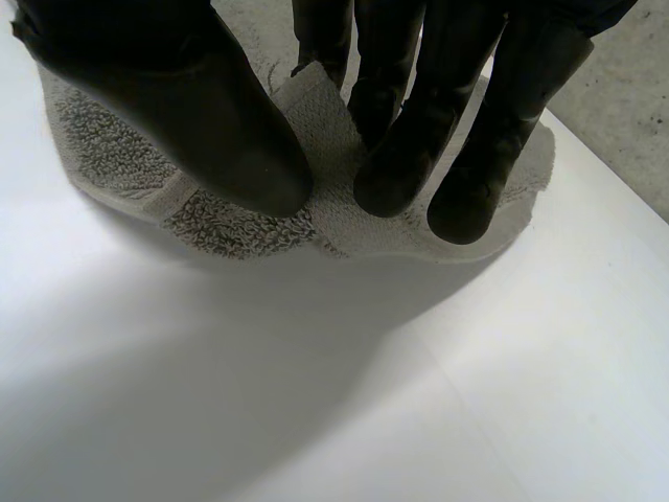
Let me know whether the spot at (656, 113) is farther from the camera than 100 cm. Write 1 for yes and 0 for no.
0

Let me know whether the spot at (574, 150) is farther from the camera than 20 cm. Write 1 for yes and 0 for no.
1

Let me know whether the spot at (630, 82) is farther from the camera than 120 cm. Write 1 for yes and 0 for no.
0

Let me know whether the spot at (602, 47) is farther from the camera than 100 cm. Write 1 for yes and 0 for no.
0

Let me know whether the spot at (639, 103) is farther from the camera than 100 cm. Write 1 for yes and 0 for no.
0

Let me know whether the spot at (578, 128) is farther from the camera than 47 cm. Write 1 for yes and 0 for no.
1

